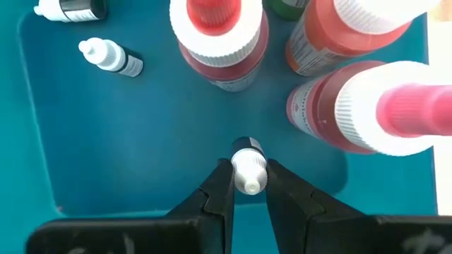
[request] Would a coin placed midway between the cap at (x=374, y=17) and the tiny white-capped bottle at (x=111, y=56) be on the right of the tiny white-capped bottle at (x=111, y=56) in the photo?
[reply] yes
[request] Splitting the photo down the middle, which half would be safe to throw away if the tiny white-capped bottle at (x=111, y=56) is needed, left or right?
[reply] right
